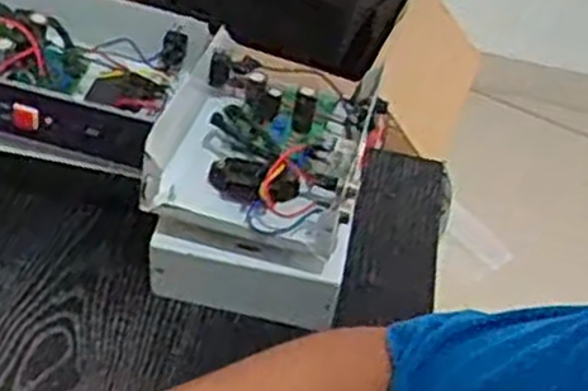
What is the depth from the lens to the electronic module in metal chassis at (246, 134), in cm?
74.4
